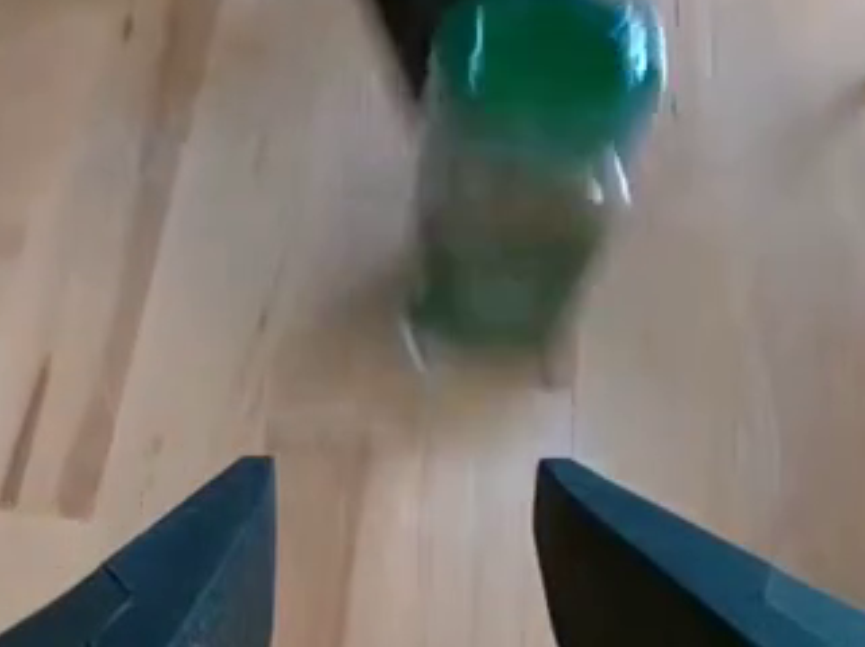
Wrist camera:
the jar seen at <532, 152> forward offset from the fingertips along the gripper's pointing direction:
3.4 in
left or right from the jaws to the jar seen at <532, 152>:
right
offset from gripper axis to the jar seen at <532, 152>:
1.2 in right, 1.2 in up
